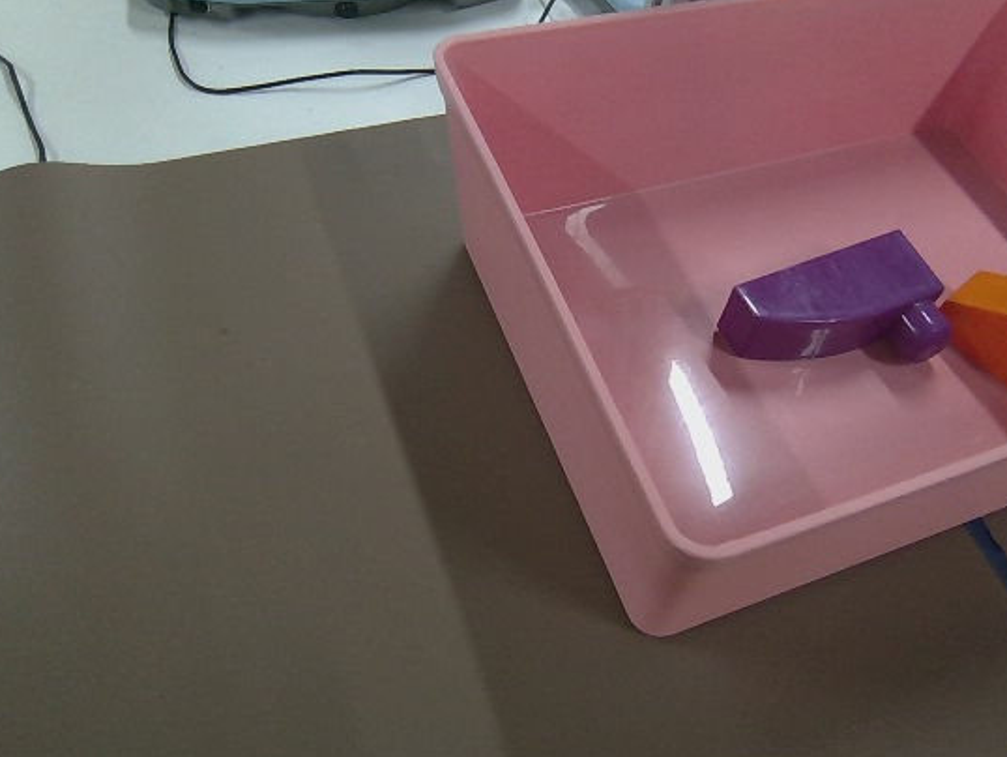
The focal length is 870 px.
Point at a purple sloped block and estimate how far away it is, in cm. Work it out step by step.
Position in the image: (830, 304)
Edges: (735, 353), (941, 284)
Size in pixels = √((941 − 735)² + (353 − 284)²) = 217 px
Actual size ≈ 9.8 cm
Depth = focal length × actual size ÷ size in pixels = 870 × 9.8 ÷ 217 = 39.3 cm
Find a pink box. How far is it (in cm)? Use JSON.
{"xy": [657, 158], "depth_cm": 44.8}
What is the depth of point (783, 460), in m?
0.379
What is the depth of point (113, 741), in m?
0.293
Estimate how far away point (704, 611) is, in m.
0.311
